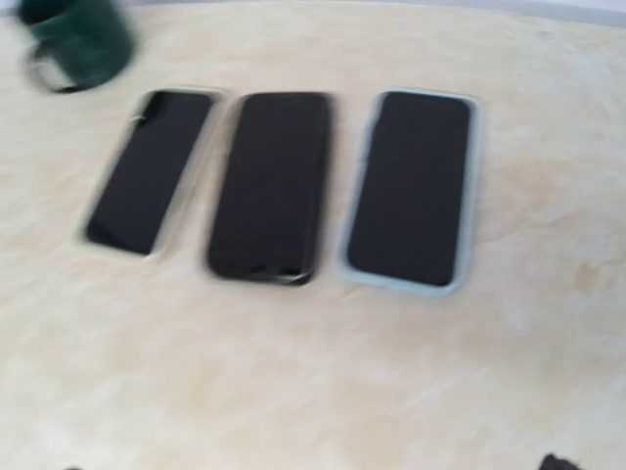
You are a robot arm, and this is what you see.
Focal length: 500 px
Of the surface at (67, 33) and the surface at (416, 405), the surface at (416, 405) is lower.
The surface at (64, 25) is 79 millimeters above the work surface.
